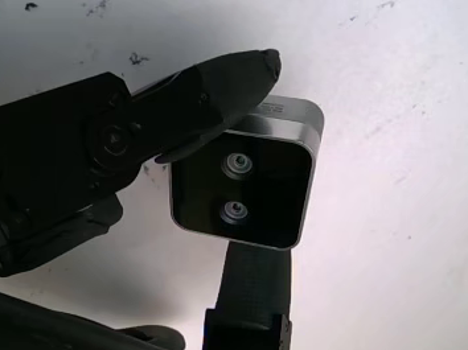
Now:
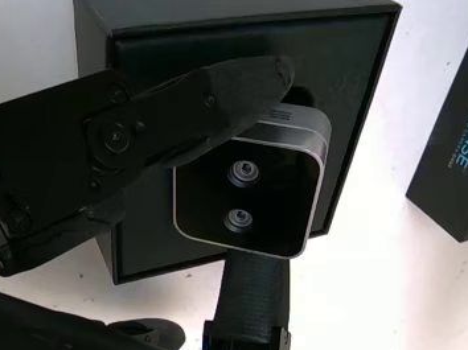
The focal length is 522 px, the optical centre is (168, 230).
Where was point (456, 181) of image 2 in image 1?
out of view
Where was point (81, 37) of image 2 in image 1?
out of view
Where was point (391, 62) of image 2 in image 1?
out of view
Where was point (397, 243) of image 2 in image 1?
out of view
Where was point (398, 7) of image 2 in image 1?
out of view
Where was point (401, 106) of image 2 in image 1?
out of view
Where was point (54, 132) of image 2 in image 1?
on the gripper
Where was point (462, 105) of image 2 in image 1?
out of view
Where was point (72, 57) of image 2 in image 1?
out of view
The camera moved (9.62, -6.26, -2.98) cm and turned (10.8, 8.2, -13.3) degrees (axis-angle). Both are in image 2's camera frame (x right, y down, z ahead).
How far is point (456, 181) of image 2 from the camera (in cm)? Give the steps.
Same point in image 1: out of view, so can't triangulate
Estimated depth ≈ 24.0 cm
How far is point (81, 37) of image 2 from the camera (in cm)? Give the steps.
Same point in image 1: out of view, so can't triangulate
Estimated depth ≈ 14.8 cm
